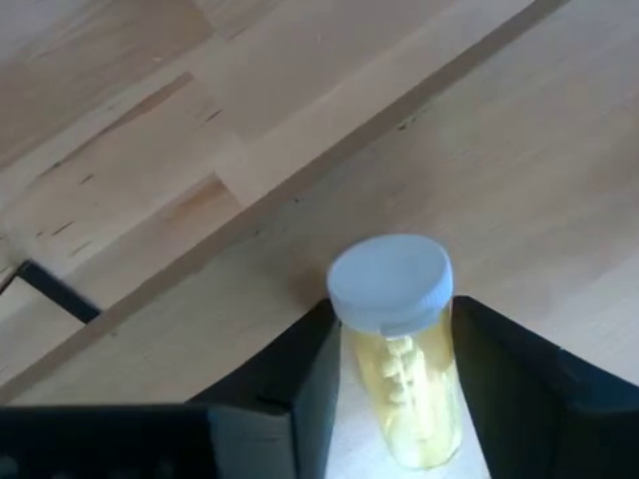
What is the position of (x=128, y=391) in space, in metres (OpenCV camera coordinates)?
(-0.046, 0.037, 0.110)

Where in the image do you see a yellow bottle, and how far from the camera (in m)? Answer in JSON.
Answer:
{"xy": [394, 338], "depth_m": 0.092}

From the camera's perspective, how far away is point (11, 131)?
21.5 centimetres

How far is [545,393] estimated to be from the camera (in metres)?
0.06

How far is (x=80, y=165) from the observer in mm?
227

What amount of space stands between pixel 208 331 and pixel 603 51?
0.11 metres

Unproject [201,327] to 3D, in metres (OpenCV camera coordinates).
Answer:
(-0.028, 0.021, 0.105)

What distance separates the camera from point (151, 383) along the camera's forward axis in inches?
4.32

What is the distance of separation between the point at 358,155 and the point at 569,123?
5.3 centimetres

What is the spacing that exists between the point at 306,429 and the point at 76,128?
0.684 ft

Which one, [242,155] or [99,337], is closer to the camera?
[99,337]

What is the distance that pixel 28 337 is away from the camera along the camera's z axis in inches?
10.52

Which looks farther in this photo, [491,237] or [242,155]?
[242,155]

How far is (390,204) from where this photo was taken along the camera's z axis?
0.10 metres

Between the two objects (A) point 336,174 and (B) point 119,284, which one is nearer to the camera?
(A) point 336,174

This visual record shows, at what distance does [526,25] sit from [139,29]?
178mm

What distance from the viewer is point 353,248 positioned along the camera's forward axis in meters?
0.10

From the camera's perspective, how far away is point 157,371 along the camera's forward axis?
109mm
